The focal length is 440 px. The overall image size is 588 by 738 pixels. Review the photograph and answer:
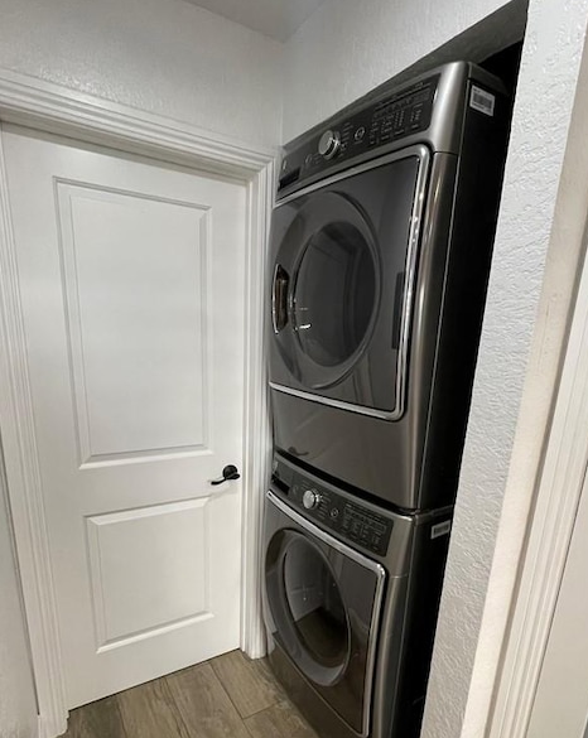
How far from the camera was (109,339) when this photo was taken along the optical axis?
1.47m

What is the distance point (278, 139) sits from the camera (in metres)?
1.64

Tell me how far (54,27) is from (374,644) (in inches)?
72.6

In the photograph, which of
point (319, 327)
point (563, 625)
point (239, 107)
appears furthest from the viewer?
point (239, 107)

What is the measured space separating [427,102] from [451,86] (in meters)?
0.05

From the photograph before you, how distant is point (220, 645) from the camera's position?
5.83 feet

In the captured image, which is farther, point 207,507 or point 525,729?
point 207,507

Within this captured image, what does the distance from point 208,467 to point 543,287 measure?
1.29 metres

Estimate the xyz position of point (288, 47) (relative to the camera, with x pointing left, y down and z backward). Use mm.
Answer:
(17, -1061, -1600)

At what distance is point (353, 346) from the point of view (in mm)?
1168

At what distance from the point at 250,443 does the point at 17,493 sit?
2.55ft

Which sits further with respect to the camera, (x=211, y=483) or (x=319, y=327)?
(x=211, y=483)

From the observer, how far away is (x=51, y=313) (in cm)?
138

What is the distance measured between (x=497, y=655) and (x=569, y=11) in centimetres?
131

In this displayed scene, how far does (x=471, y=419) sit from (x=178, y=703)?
155 centimetres

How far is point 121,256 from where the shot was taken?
1468 mm

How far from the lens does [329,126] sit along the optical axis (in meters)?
1.26

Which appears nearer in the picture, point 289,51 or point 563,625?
point 563,625

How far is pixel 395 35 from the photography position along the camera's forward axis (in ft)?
3.95

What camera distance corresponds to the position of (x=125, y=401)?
4.94ft

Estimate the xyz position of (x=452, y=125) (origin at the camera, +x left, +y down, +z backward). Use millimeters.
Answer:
(-333, -501, -974)

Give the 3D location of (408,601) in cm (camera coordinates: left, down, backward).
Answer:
(-30, 61, -107)

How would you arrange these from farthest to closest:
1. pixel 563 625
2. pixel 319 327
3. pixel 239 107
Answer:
pixel 239 107 > pixel 319 327 > pixel 563 625
